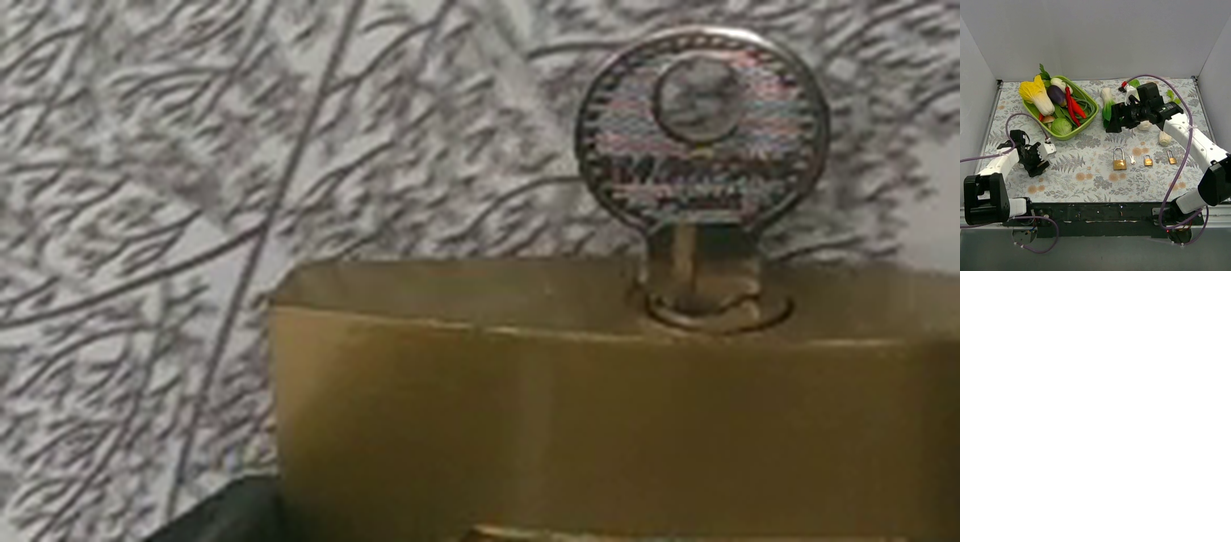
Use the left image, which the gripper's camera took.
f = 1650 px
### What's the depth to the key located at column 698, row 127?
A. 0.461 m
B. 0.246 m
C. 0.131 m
C

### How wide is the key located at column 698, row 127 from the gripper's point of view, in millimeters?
19 mm.

